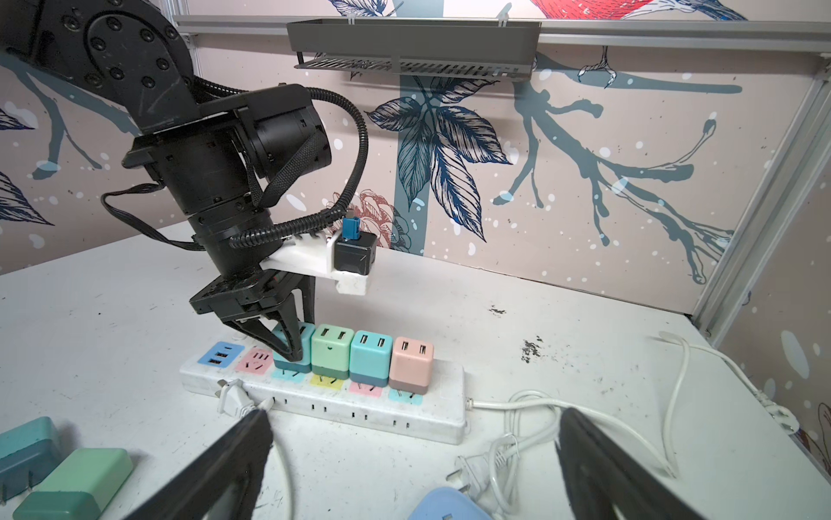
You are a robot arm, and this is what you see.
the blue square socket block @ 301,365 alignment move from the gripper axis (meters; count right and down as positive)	[-0.12, 0.15]
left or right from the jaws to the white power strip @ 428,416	right
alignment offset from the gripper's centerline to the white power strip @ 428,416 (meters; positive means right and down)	[0.02, 0.16]
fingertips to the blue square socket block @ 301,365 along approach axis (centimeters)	16
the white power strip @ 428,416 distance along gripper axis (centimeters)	12
